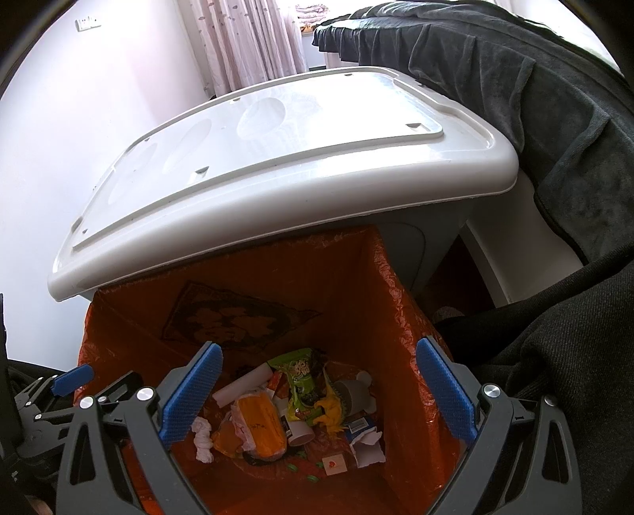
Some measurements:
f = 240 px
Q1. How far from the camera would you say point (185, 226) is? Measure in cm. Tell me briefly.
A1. Its depth is about 16.5 centimeters.

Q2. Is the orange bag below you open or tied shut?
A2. The orange bag is open, with its contents showing.

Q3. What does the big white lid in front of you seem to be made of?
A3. Hard plastic

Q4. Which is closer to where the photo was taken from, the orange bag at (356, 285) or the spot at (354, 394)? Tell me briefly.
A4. The orange bag is nearer the lens.

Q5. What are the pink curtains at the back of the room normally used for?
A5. Covering a window

